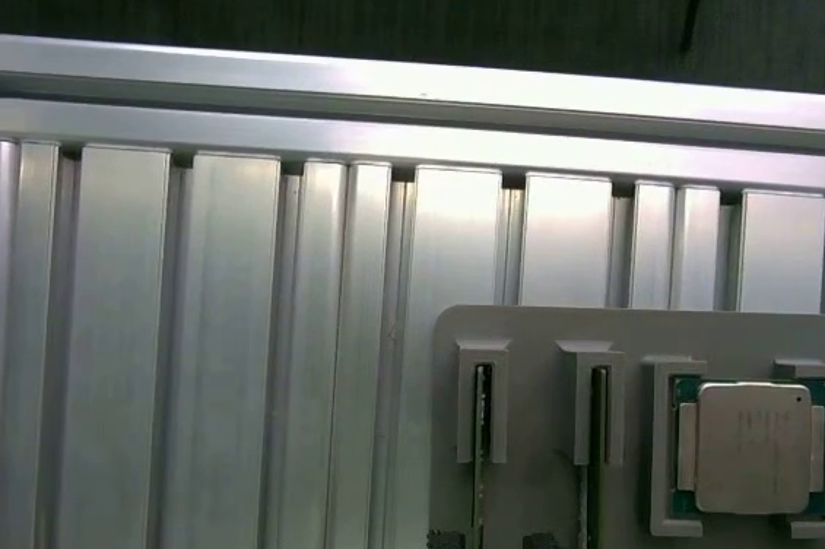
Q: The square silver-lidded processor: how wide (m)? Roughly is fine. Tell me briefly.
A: In reality, the square silver-lidded processor is 0.04 m wide.
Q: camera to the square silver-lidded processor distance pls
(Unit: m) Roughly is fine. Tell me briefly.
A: The depth of the square silver-lidded processor is 0.19 m.
